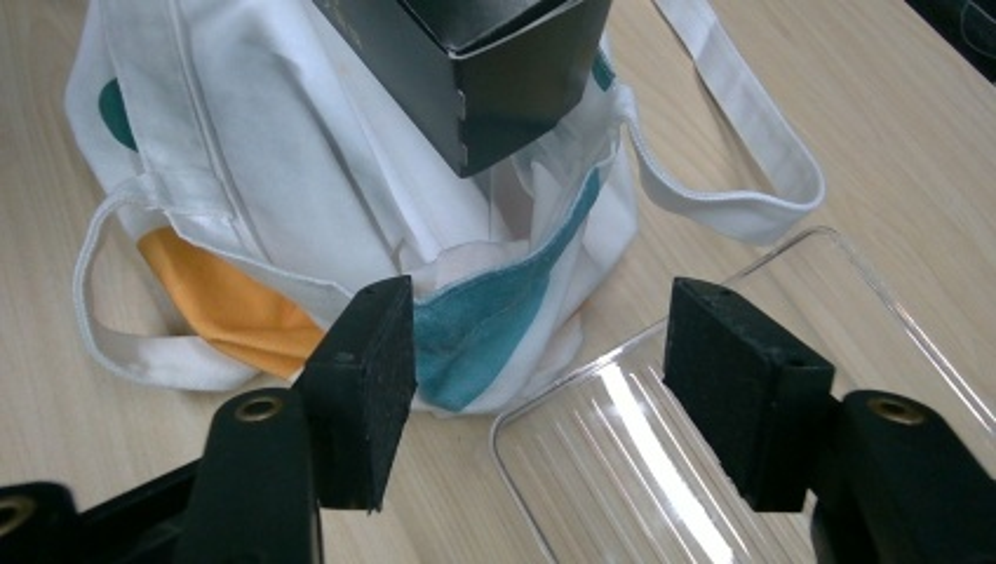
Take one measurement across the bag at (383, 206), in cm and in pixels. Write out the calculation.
Real size ≈ 26.7 cm
Endpoints: (99, 206), (811, 206)
Size in the image = 811 - 99 = 712 px
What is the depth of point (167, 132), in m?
0.22
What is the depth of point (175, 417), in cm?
21.3
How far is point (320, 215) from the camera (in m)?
0.22
